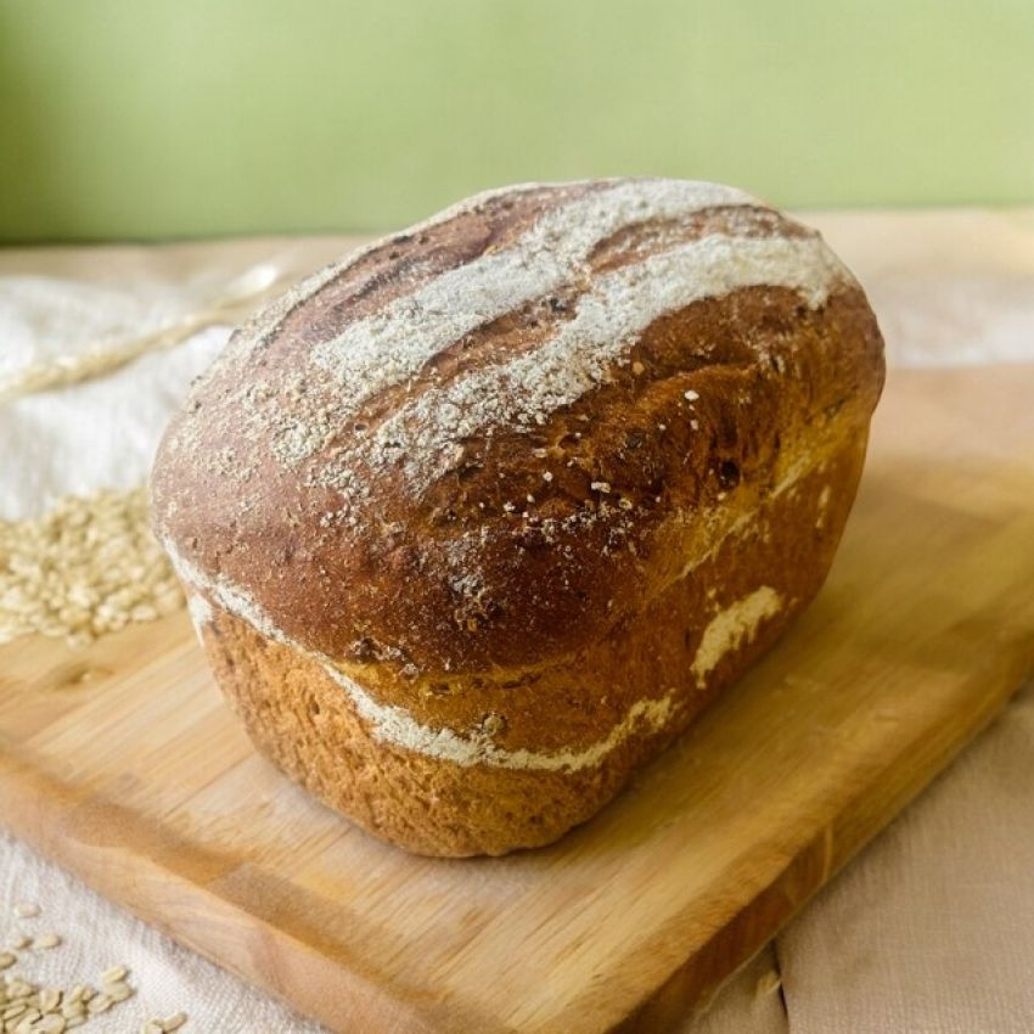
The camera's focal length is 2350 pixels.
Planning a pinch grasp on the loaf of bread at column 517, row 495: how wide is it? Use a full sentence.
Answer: Side to side, the width of the loaf of bread at column 517, row 495 is about 13.8 cm.
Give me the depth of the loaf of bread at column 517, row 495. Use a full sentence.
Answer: The loaf of bread at column 517, row 495 lies at roughly 53.8 cm from the camera.
